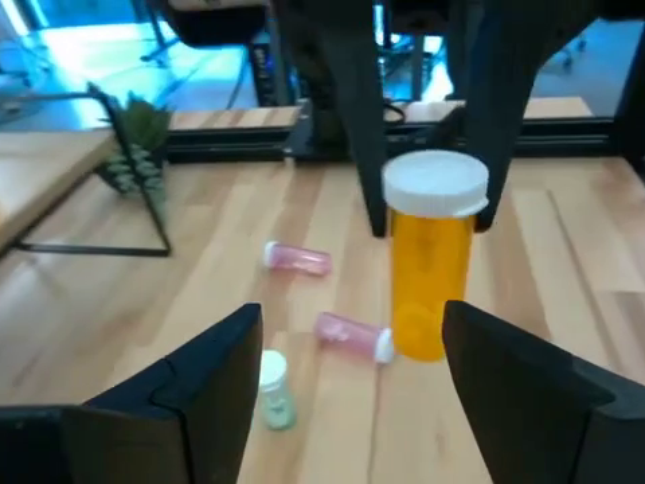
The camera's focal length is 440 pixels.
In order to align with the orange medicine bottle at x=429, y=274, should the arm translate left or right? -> right
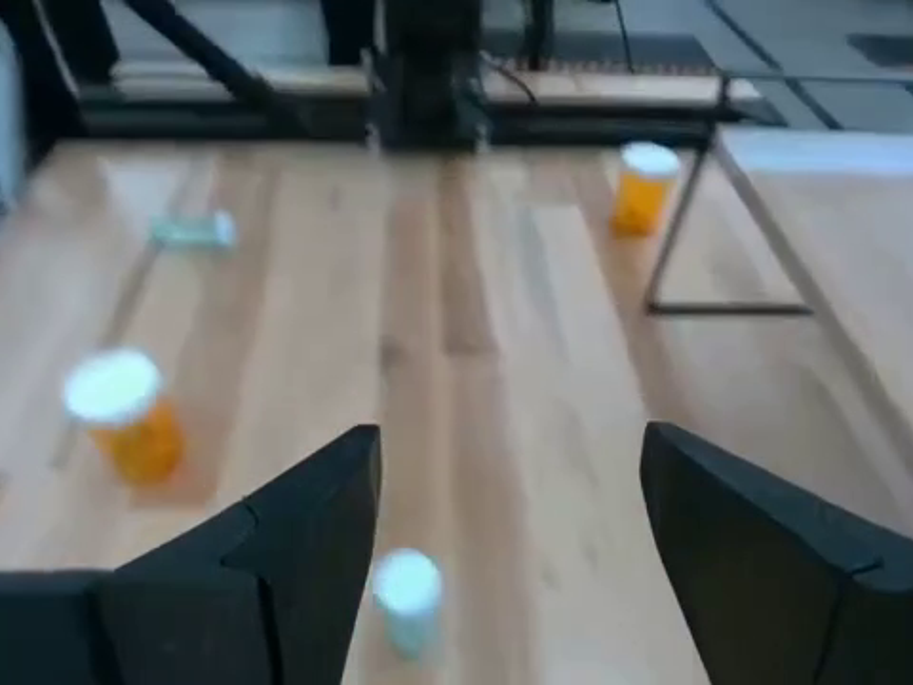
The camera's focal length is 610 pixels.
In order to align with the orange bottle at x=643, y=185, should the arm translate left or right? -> right
